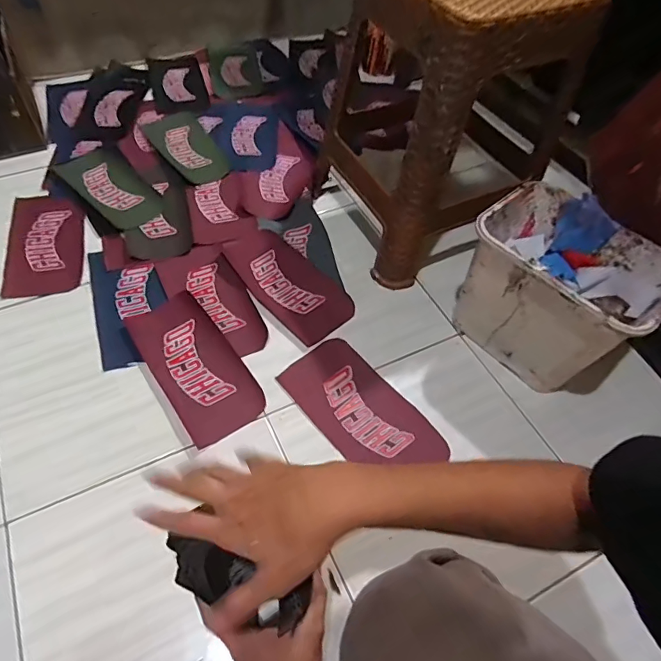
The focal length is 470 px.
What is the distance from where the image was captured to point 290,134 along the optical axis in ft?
3.90

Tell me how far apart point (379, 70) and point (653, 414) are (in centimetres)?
118.0

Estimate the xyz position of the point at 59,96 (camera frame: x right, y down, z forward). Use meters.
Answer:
(-0.753, -0.649, 1.242)

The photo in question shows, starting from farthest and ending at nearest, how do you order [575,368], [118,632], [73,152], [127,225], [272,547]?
[73,152], [127,225], [575,368], [118,632], [272,547]

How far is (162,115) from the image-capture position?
48.03 inches

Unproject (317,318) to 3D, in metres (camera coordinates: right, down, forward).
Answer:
(-0.026, -0.022, 0.884)

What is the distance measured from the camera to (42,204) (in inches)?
39.06

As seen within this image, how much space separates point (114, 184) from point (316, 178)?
0.47 meters

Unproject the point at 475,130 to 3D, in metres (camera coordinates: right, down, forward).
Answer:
(0.323, -0.448, 1.062)

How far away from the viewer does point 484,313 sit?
82.1 centimetres

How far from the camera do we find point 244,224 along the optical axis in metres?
1.01

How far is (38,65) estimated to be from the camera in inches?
49.46

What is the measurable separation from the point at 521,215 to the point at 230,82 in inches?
37.56

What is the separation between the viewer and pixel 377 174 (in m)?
1.21

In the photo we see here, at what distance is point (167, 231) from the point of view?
3.207ft

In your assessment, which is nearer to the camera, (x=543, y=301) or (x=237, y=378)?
(x=543, y=301)

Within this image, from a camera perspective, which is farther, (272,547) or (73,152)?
(73,152)

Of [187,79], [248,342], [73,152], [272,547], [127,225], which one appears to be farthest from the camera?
[187,79]

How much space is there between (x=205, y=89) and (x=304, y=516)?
132.6cm

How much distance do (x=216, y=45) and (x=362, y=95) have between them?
0.49m

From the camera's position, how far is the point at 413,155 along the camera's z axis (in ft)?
2.49

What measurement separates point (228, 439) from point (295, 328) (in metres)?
0.24

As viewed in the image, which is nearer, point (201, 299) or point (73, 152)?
point (201, 299)
